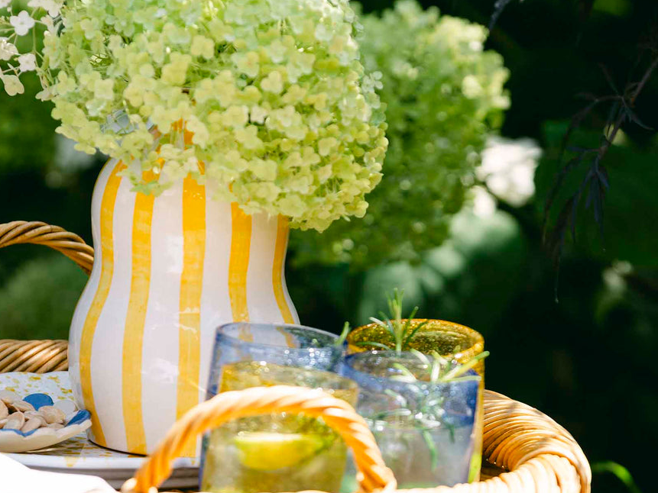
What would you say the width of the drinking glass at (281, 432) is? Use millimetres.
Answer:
Best guess: 96 mm.
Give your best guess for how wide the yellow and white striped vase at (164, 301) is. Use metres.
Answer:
Around 0.157 m, I'd say.
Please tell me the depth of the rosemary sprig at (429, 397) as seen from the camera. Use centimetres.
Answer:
I'd estimate 100.3 cm.
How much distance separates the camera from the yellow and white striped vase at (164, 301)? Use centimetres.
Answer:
I'd say 114.2 cm.
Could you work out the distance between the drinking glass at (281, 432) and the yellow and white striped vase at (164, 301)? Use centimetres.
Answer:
Close to 20.2 cm.
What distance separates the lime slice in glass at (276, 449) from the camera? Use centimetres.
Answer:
The depth is 98.0 cm.
